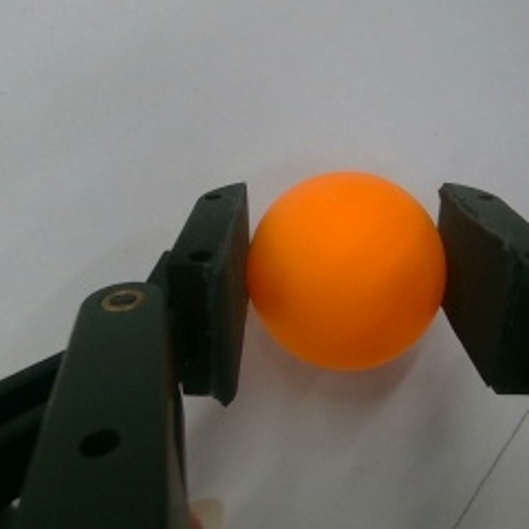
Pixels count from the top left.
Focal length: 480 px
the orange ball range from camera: 77 mm
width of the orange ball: 36 mm
